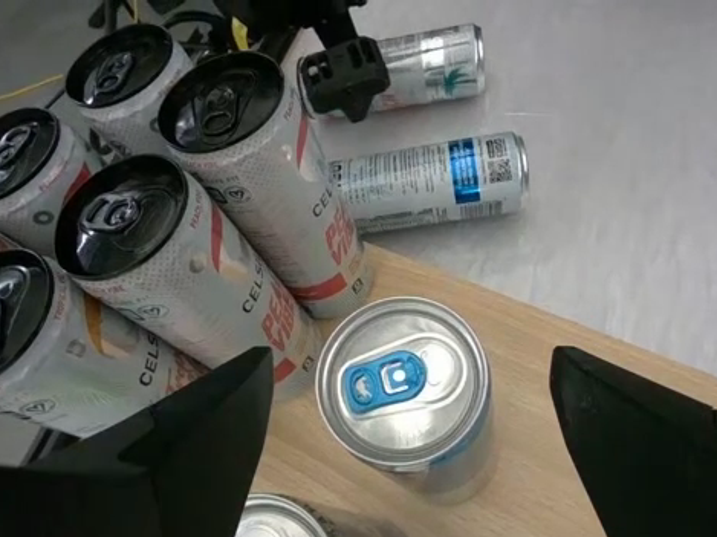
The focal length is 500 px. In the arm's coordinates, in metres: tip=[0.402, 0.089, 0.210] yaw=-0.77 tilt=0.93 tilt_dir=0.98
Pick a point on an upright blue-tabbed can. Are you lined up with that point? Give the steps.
Upright blue-tabbed can: at (402, 400)
Where the gripper would land if lowered vertically: (427, 413)
Gap right in the image: about -0.007 m
Gap up in the image: about 0.004 m
Image right, in the arm's axes = (cos(yaw), sin(yaw)) = (cos(-0.77), sin(-0.77)) = (0.718, -0.696)
Image up, in the arm's axes = (-sin(yaw), cos(yaw)) = (0.696, 0.718)
Move = gap right * image right + gap up * image up = -0.007 * (0.718, -0.696) + 0.004 * (0.696, 0.718) = (-0.002, 0.008) m
New position = tip + move = (0.402, 0.089) + (-0.002, 0.008) = (0.400, 0.097) m
Length of the move = sqrt((-0.002)^2 + 0.008^2) = 0.008 m
Lined up (within 0.02 m)? 0.008 < 0.02, so yes
